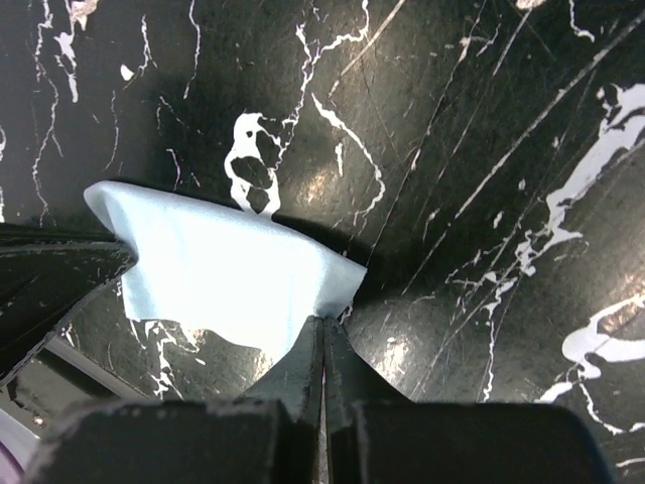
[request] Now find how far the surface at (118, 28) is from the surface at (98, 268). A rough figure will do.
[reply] 0.10 metres
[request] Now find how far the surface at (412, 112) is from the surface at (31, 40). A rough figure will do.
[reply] 0.16 metres
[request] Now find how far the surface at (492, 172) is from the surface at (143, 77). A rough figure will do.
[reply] 0.13 metres
